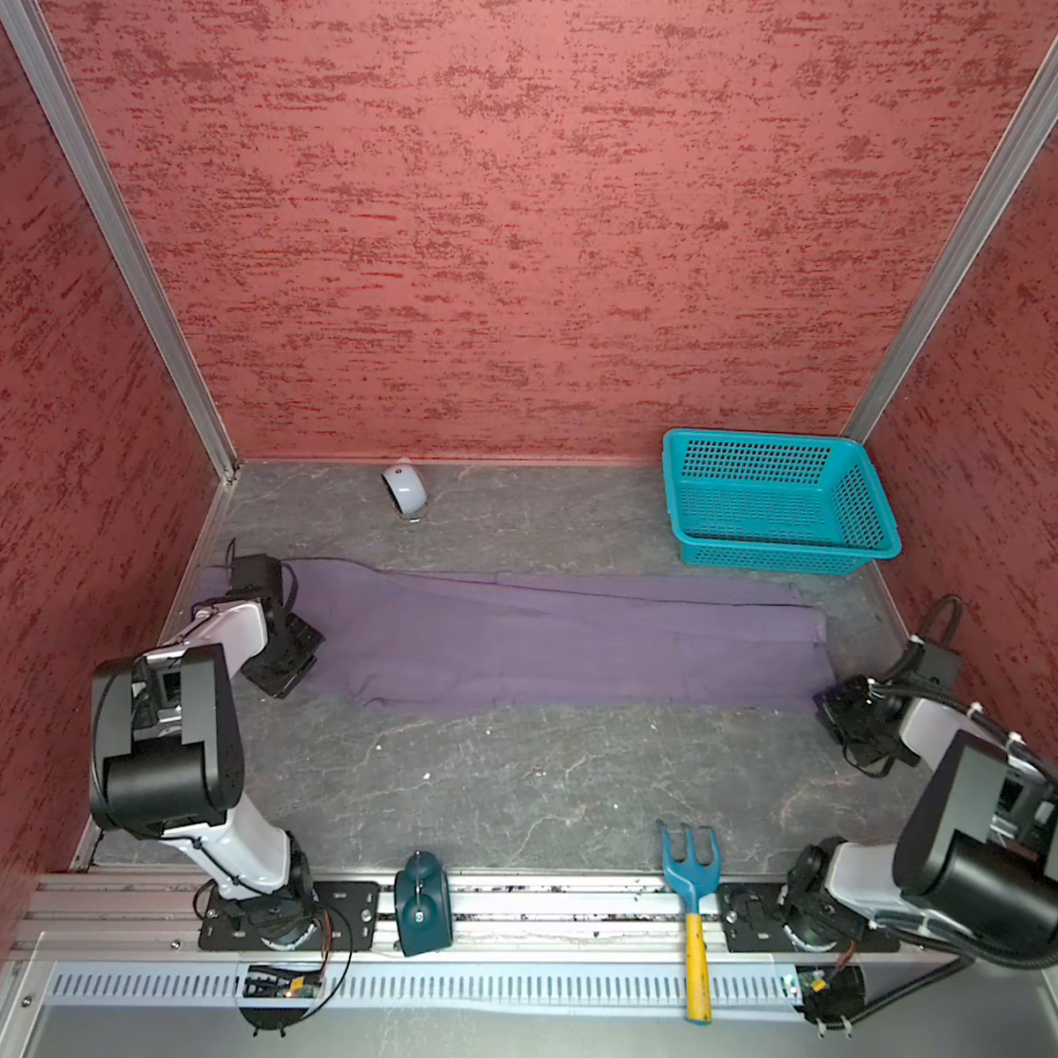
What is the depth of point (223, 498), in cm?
124.7
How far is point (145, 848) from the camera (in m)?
0.807
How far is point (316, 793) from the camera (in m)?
0.853
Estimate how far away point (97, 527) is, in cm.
88.9
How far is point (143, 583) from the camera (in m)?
1.010
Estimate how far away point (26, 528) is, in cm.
74.9
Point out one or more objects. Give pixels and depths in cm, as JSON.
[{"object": "white egg-shaped timer", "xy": [403, 482], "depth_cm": 108.9}]
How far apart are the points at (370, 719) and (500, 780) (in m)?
0.205
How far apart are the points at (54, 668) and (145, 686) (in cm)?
39.0
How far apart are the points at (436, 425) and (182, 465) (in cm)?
45.3
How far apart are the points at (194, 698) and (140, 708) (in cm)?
6.6
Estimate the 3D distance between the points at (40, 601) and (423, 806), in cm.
53.7
